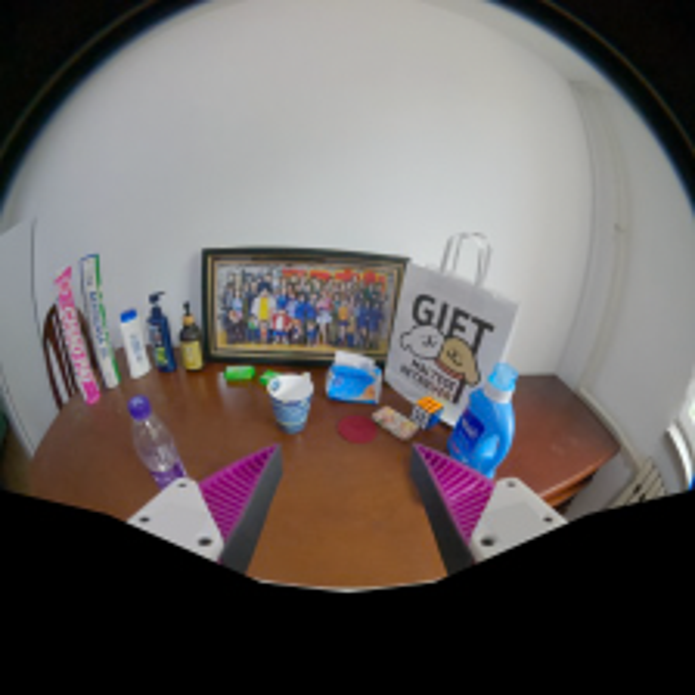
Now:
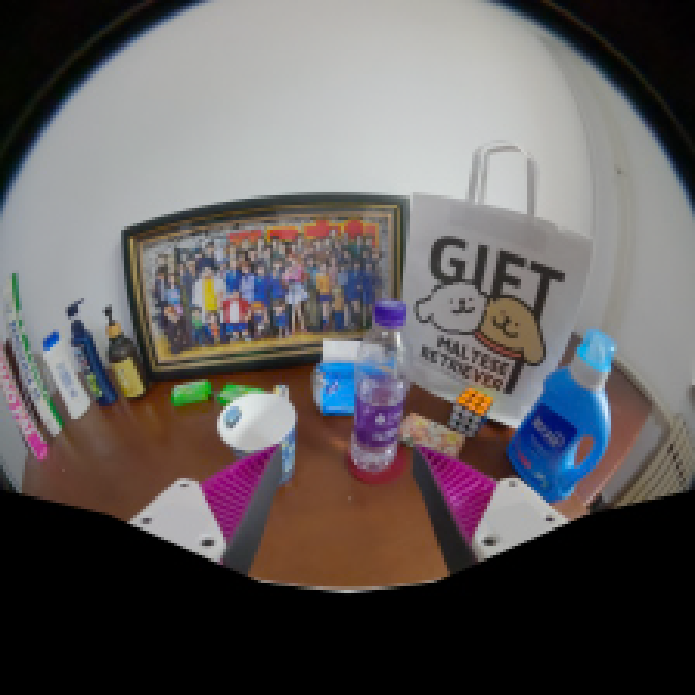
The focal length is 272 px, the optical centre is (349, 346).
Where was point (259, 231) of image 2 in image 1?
[304, 270]
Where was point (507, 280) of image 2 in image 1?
[457, 327]
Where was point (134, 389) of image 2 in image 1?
[195, 364]
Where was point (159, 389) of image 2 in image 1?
[213, 367]
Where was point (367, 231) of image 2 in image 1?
[378, 279]
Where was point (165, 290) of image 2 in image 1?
[232, 299]
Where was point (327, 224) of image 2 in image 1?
[351, 272]
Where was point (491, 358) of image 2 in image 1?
[444, 377]
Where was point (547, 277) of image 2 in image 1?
[482, 328]
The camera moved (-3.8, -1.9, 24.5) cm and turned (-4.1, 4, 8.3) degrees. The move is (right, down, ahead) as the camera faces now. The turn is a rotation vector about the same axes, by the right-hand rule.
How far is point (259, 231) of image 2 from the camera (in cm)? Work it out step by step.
In image 1: (304, 270)
Lens distortion: too large to triangulate
Depth ≈ 46.8 cm
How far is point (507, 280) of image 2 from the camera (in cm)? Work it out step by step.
In image 1: (457, 327)
Lens distortion: too large to triangulate
Depth ≈ 33.4 cm
